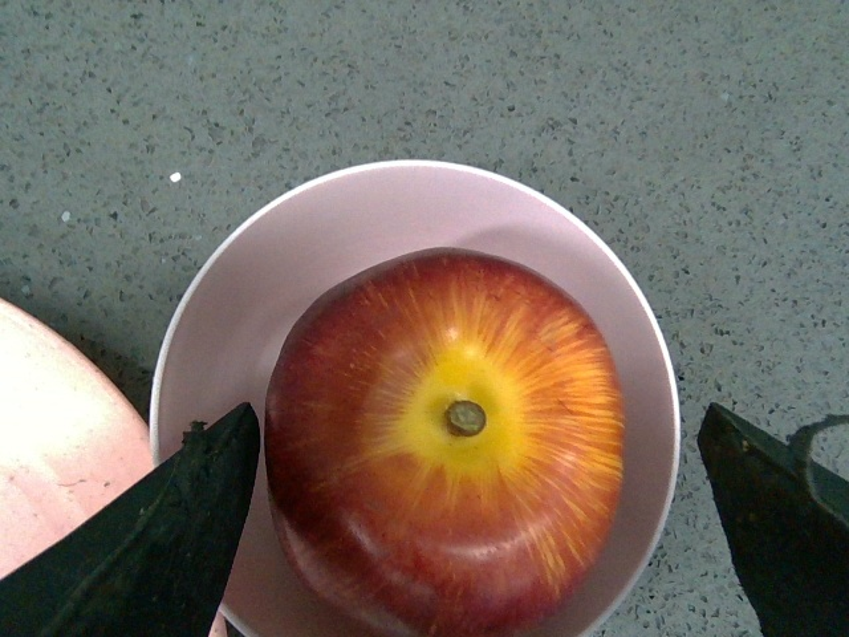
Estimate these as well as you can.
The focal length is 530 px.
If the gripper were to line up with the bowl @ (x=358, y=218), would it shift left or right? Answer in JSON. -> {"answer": "left"}
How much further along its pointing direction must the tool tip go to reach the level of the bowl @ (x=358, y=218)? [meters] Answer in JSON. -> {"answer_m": 0.054}
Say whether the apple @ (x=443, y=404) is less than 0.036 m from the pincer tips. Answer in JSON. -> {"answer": true}
